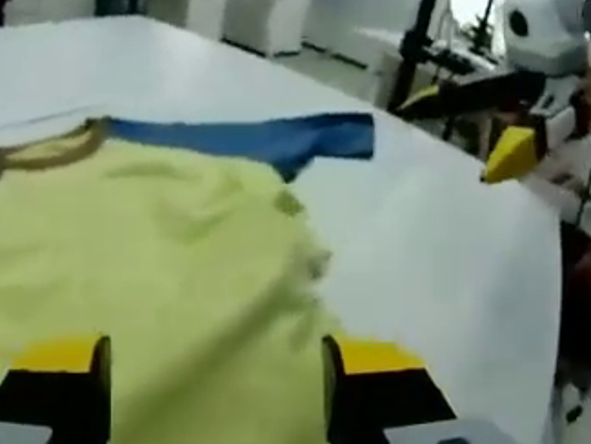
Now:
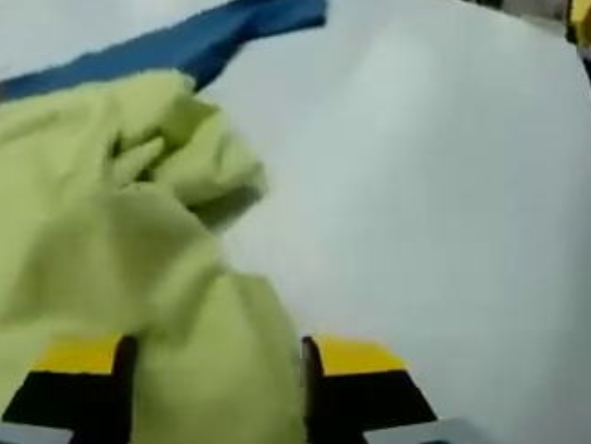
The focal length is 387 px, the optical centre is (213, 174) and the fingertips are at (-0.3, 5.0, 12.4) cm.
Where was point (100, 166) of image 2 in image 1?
[224, 225]
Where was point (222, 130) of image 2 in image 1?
[308, 224]
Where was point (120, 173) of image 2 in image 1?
[241, 236]
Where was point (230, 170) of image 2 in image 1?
[316, 252]
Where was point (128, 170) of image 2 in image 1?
[246, 235]
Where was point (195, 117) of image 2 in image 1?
[291, 209]
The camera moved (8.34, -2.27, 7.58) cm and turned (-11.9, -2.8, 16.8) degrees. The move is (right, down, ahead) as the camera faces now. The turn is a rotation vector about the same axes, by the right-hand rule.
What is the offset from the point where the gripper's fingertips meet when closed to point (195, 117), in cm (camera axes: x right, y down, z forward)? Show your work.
Match in image 1: (291, 209)
Lens distortion: small
With the camera's turn undone = (291, 209) rotated by (11.9, 2.8, -16.8) degrees = (307, 102)
Parallax in x = 307 - 195 = 112 px
Pixels from centre = 307 - 213 = 94 px
Depth = (focal length × move right - pixels from centre × move ahead) / parallax = (387 × 8.34 - 94 × 7.58) / 112 = (3227.58 - 712.52) / 112 = 2515.06 / 112 = 22.5 cm
Right of the camera = (x - centre x) × depth / focal length = (195 - 213) × 22.5 / 387 = -1.0 cm
Down from the camera = (y - centre y) × depth / focal length = (117 - 174) × 22.5 / 387 = -3.3 cm
From the fingertips = (right, down, depth) - fingertips = (-1.0, -3.3, 22.5) - (-0.3, 5.0, 12.4) = (-0.7, -8.3, 10.1) cm
Between the fingers? no
